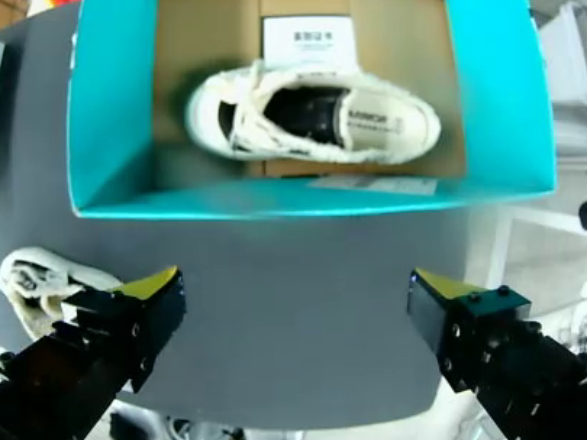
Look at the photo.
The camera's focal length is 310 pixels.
Q1. Checking: how far is the boxed shoe at 315,116 from my camera right now? I need it in mm. Reply in plain English.
A1. The distance between the lens and the boxed shoe at 315,116 is 258 millimetres.

Q2. distance camera the spot at pixel 151,180
I need it in mm. Reply in plain English.
A2. The spot at pixel 151,180 is at a depth of 332 millimetres.

Q3. Does the camera see the spot at pixel 207,323 at a greater distance than the spot at pixel 496,71?
A3. Yes

Q4. The spot at pixel 500,174 is how far from the camera? I need it in mm. Reply in plain English.
A4. The distance between the lens and the spot at pixel 500,174 is 272 millimetres.

Q5. Distance of the spot at pixel 96,277 from the lens? I need it in mm. Reply in plain English.
A5. The spot at pixel 96,277 lies at roughly 358 millimetres from the camera.

